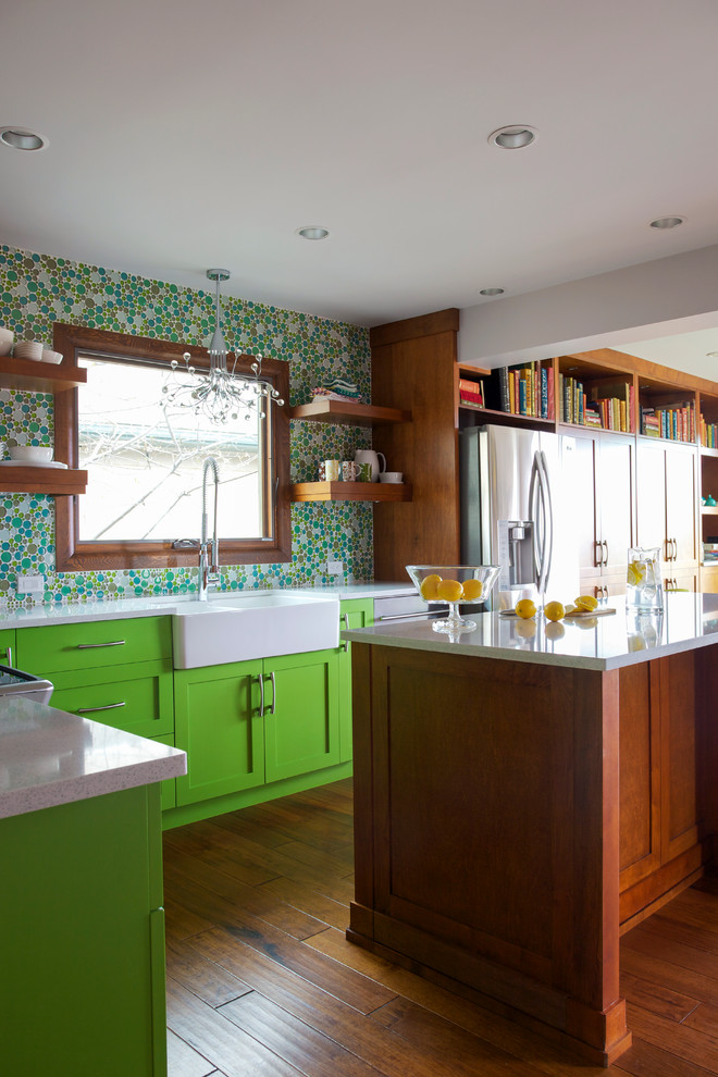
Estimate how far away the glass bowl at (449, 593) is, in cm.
243.0
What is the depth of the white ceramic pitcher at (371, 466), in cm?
474.8
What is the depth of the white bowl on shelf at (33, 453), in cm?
325.0
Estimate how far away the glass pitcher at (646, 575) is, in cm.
281.1
